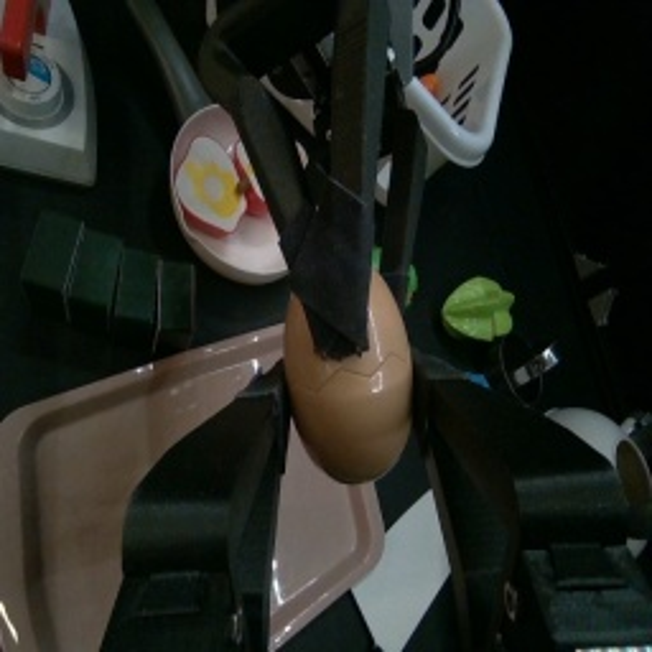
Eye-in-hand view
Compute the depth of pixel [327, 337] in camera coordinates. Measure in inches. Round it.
About 4 in.
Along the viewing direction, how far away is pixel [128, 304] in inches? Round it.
10 in from the camera.
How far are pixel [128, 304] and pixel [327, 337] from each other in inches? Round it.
Roughly 8 in in a straight line.
